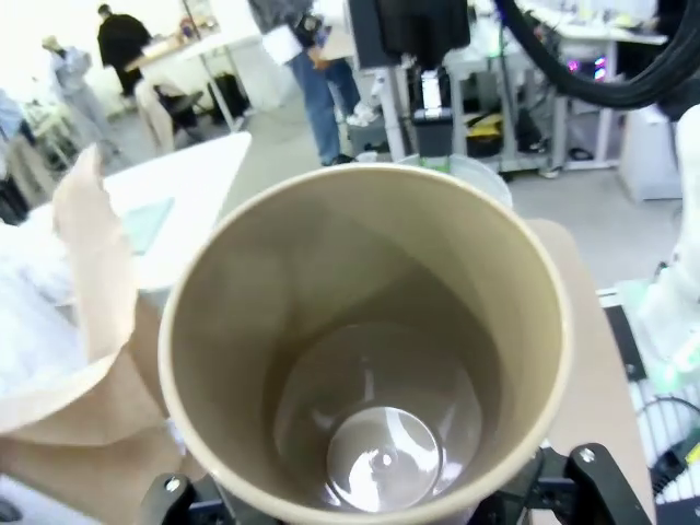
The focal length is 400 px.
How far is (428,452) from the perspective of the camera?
14.0 centimetres

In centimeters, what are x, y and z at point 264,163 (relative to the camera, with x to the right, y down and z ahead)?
(-59.6, -73.3, 266.4)

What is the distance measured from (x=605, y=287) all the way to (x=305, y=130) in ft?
7.478

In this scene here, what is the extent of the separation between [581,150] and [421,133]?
7.759 ft

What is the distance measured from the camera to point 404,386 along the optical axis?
0.154m

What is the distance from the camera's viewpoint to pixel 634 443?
0.351 meters

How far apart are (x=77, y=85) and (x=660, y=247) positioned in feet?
16.547

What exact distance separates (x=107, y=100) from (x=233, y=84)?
8.482 ft

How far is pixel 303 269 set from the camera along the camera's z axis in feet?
0.433

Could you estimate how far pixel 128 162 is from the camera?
3.451 m

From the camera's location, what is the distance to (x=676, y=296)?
459mm

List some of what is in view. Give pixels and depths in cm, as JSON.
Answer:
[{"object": "tumbler", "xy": [372, 361], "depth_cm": 15.6}]

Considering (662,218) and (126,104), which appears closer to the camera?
(662,218)

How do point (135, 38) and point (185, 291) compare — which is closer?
point (185, 291)

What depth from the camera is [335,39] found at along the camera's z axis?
1658mm

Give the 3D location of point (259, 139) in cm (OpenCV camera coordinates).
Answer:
(-70.3, -101.1, 294.7)

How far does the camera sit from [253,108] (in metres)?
3.385

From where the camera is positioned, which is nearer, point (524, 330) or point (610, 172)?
point (524, 330)
